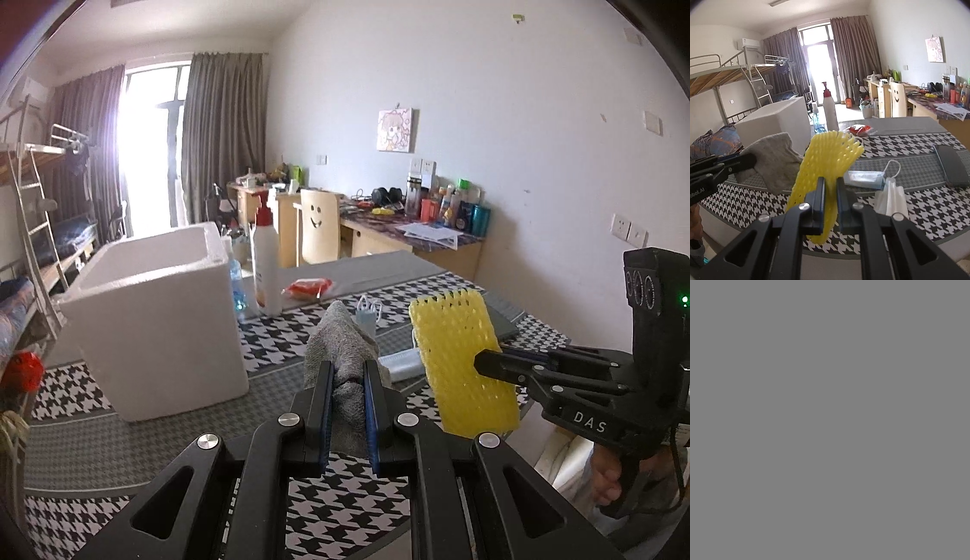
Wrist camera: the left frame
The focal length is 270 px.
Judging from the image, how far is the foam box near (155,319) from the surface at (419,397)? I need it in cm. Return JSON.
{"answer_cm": 29.4}

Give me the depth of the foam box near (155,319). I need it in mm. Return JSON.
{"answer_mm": 184}

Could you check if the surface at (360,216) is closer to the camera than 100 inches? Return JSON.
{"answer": true}

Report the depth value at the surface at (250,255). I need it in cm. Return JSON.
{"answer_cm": 256.8}

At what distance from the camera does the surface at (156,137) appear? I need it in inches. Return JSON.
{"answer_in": 93.7}

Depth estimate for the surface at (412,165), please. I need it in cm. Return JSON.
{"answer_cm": 142.6}

